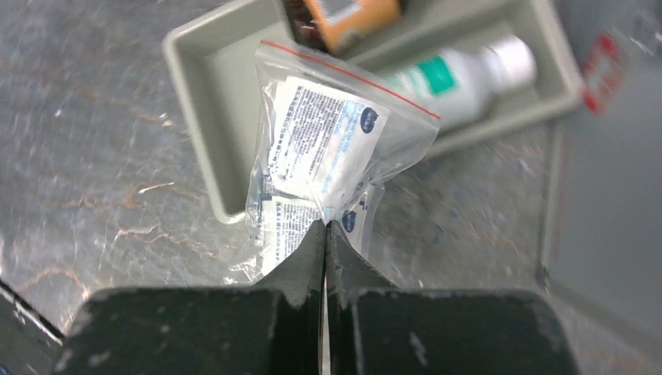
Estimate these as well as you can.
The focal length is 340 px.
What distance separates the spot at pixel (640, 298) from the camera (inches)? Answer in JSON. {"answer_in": 5.1}
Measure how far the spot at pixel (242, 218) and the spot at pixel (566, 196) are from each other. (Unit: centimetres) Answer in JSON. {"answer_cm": 20.0}
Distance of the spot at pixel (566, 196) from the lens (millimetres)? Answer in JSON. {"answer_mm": 194}
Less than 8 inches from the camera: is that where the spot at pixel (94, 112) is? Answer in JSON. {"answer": false}
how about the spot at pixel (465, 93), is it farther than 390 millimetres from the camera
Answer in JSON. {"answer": false}
